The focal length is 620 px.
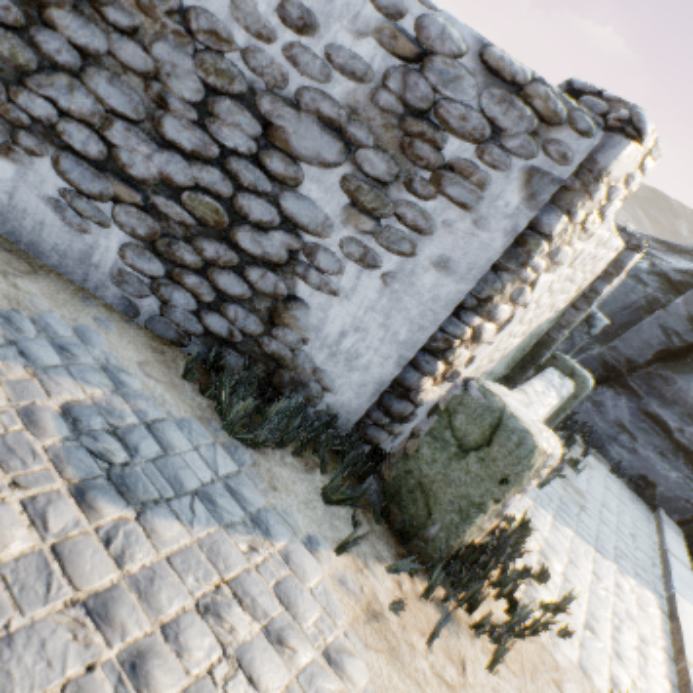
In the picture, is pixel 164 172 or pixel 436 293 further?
pixel 436 293

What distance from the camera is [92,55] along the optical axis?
12.1ft

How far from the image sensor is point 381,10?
3764mm

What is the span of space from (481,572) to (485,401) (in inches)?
45.1

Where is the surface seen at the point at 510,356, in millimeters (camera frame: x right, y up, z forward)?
(2238, -74, 9094)

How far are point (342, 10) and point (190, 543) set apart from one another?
323 cm

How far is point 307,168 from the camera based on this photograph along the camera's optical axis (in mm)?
4127

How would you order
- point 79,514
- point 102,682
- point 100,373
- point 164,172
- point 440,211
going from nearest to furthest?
point 102,682
point 79,514
point 100,373
point 164,172
point 440,211

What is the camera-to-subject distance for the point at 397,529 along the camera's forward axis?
462 centimetres

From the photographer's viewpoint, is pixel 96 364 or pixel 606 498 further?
pixel 606 498

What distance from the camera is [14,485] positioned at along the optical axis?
265 cm

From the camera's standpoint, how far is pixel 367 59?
3875 mm

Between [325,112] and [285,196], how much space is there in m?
0.62

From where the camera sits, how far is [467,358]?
4.92 metres

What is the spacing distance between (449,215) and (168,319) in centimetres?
214

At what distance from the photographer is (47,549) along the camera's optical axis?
253 cm

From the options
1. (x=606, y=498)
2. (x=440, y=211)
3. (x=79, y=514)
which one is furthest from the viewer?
(x=606, y=498)

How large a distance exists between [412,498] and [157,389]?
1930mm

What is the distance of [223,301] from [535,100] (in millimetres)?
2511

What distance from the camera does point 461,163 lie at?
4.19 m

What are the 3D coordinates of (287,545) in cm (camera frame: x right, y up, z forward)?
(-35, -110, 368)

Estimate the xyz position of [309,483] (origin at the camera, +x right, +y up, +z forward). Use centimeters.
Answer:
(-27, -90, 438)
